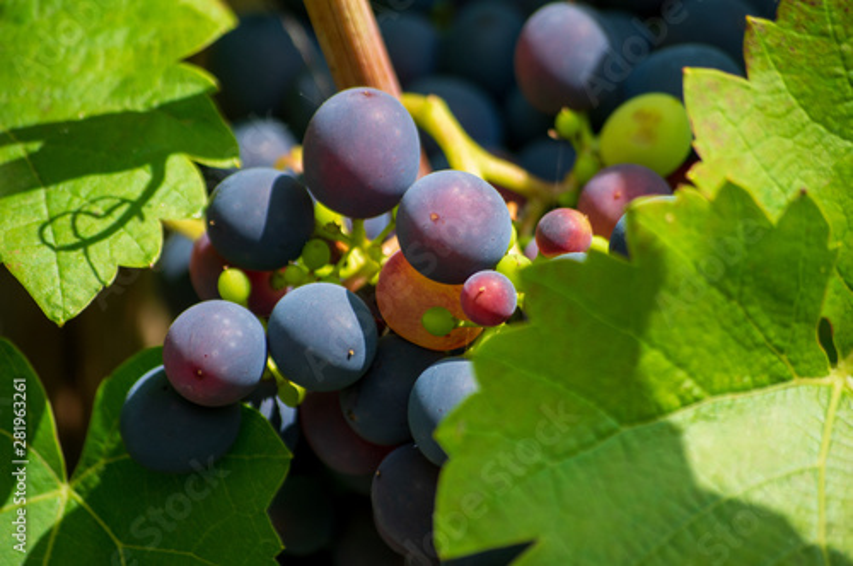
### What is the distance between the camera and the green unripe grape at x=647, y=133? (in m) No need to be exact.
Estimated at 0.18 m.

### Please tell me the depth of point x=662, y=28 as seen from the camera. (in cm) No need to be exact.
It's roughly 20 cm from the lens.

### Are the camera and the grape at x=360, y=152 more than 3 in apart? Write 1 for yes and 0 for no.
1

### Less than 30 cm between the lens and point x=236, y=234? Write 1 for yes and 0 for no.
1

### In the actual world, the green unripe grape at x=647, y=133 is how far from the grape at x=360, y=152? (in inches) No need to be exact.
It's about 2 in.

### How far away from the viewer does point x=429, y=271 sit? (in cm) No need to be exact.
Maybe 16 cm.

